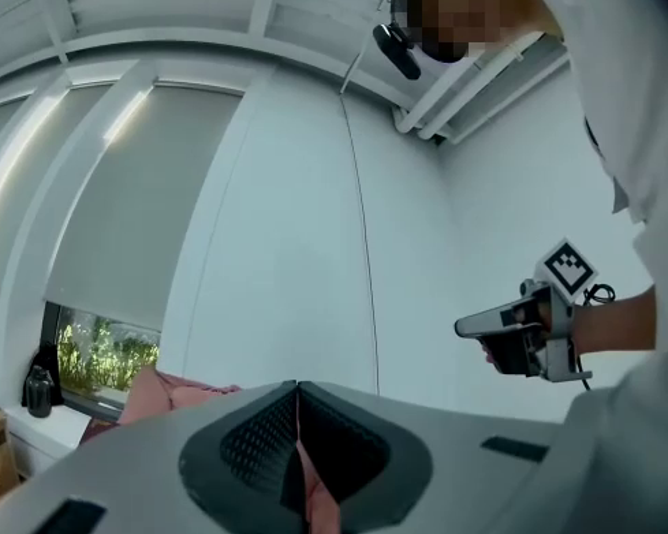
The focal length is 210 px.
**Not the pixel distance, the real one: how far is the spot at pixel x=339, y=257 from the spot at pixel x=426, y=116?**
About 1.355 m.

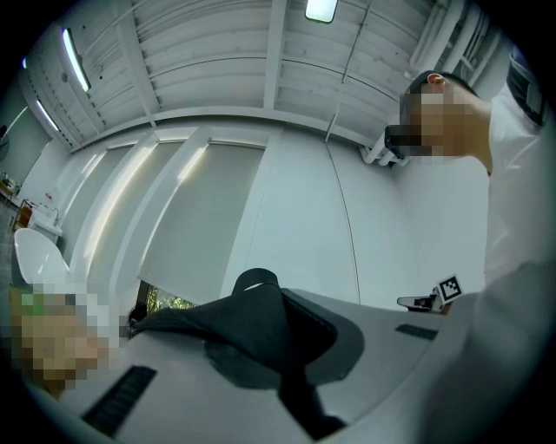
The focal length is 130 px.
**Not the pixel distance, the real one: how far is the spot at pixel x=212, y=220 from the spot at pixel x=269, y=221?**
About 0.489 m.

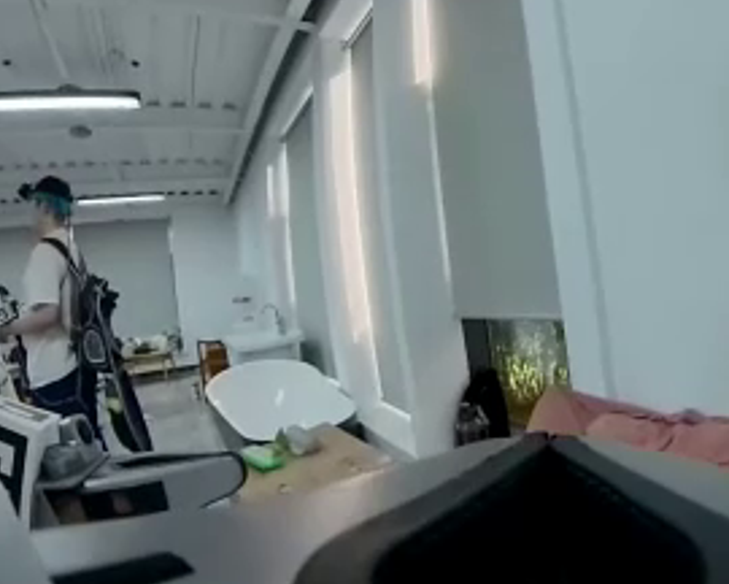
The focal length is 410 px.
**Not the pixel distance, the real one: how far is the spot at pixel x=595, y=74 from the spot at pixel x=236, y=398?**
About 2.549 m.

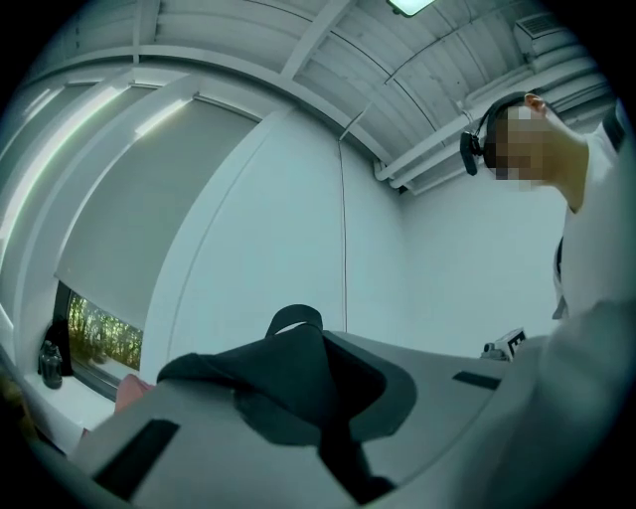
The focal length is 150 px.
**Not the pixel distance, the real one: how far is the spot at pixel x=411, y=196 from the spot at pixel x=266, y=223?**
About 1.628 m.

